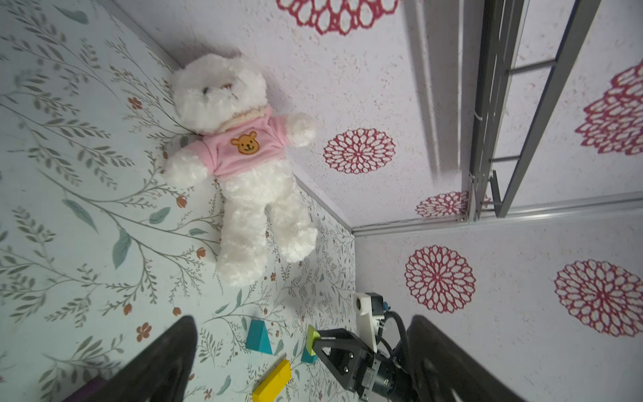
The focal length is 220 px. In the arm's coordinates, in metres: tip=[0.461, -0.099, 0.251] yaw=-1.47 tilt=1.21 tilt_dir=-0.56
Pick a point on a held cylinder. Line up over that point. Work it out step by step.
Held cylinder: at (312, 339)
Where the gripper would land: (90, 306)
Error right in the picture ≈ 0.289 m
Error up in the picture ≈ -0.061 m
Picture right, in the arm's axes = (cos(yaw), sin(yaw)) = (cos(-1.47), sin(-1.47)) = (0.101, -0.995)
Picture up, in the arm's axes = (-sin(yaw), cos(yaw)) = (0.995, 0.101)
Move = error right × picture right + error up × picture up = 0.289 × (0.101, -0.995) + (-0.061) × (0.995, 0.101) = (-0.032, -0.294) m
New position = tip + move = (0.461, -0.099) + (-0.032, -0.294) = (0.429, -0.393) m
Distance to move = √((-0.032)² + (-0.294)²) = 0.296 m
Lined up before moving (within 0.02 m)? 0.296 ≥ 0.02, so no
